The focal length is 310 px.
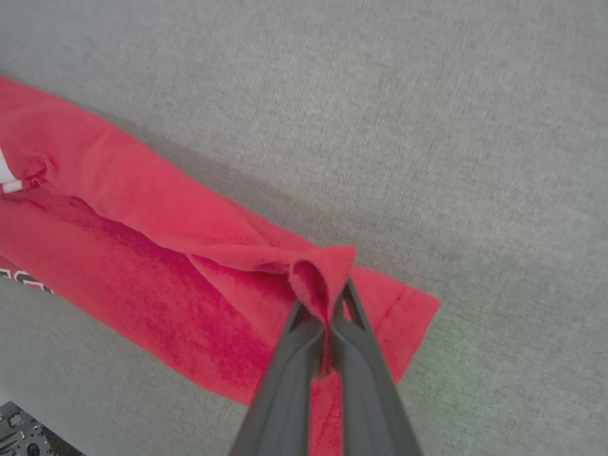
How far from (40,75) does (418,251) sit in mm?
321

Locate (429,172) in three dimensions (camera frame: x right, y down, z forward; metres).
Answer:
(0.073, -0.032, 0.180)

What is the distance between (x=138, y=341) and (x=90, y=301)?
0.132ft

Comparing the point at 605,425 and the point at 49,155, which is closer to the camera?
the point at 605,425

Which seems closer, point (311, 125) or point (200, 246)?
point (200, 246)

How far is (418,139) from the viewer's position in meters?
0.184

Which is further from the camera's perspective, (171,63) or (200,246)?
(171,63)

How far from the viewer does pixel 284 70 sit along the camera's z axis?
206 millimetres

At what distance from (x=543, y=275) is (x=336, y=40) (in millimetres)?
189

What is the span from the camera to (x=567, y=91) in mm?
176

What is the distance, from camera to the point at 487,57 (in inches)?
7.34

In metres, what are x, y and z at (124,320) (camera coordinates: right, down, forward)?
(-0.105, 0.054, 0.188)

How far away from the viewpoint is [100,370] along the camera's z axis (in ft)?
0.723

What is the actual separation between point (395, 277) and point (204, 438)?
6.19 inches

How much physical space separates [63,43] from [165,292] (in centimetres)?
23.1

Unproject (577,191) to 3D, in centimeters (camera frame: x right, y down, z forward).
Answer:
(15.4, -2.0, 16.6)

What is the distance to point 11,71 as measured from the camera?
0.265 meters

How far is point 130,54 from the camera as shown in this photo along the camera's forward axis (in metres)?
0.235

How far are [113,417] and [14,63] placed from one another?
0.298m

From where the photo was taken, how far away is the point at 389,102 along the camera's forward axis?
190mm

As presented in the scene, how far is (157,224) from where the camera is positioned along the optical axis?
0.560ft
